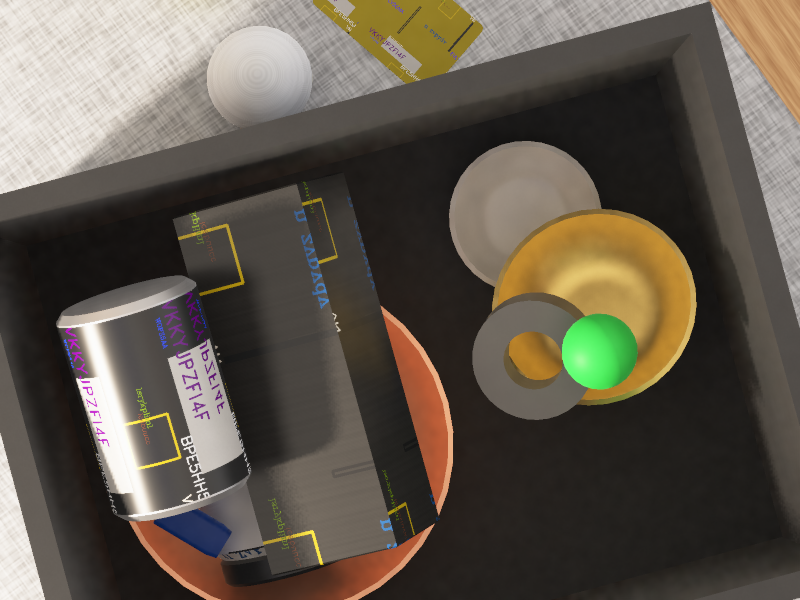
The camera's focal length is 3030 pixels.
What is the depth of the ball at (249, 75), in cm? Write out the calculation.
Actual span: about 5.8 cm
Endpoints: (208, 87), (308, 60)
Span in the image = sqrt((308 - 208)^2 + (87 - 60)^2) = 104 px
Depth = focal length * actual span / span in the image = 3030 * 5.8 / 104 = 169.0 cm
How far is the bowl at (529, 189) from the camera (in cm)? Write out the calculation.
Actual span: about 8.2 cm
Endpoints: (455, 244), (572, 158)
Span in the image = sqrt((572 - 455)^2 + (244 - 158)^2) = 145 px
Depth = focal length * actual span / span in the image = 3030 * 8.2 / 145 = 171.4 cm
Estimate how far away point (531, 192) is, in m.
1.731
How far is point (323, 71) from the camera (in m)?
1.740
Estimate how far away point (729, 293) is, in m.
1.665
